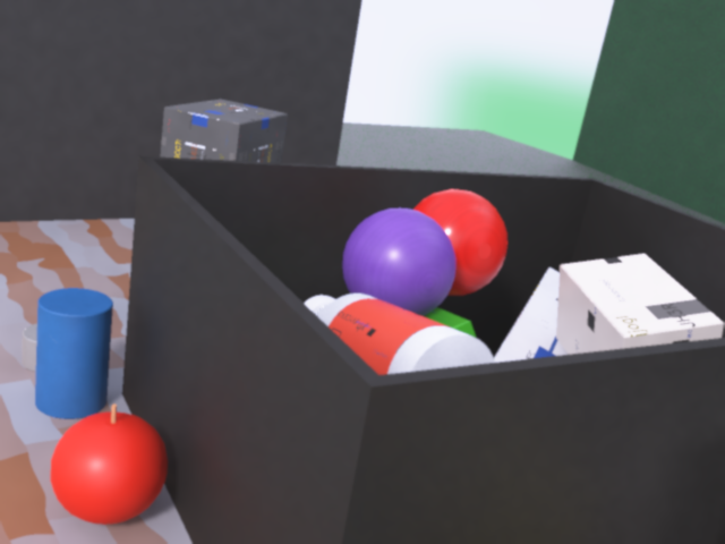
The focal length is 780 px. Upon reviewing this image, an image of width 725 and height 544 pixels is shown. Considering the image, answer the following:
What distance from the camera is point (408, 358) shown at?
1.051 feet

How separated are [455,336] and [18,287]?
49.5cm

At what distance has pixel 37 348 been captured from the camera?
0.497 metres

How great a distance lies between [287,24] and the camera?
938 millimetres

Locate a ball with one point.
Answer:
(400, 260)

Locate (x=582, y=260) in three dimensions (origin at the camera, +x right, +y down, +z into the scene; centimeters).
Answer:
(19.7, -1.1, 69.6)

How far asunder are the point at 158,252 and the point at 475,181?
0.271m

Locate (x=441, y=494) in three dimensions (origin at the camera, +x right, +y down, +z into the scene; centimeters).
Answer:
(2.9, 8.2, 28.6)

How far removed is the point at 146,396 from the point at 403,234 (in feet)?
0.638

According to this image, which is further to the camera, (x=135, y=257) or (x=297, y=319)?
(x=135, y=257)

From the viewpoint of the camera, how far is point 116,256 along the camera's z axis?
791mm

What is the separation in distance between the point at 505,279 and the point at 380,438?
0.435 m

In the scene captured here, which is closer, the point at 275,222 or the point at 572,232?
the point at 275,222

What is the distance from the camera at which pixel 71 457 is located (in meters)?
0.395

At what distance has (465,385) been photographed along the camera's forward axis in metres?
0.271

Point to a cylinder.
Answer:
(73, 353)

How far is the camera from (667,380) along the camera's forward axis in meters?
0.329

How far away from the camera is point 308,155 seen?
1.024 metres

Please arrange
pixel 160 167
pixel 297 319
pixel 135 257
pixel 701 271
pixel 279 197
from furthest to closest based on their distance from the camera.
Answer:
pixel 701 271 > pixel 279 197 > pixel 135 257 > pixel 160 167 > pixel 297 319
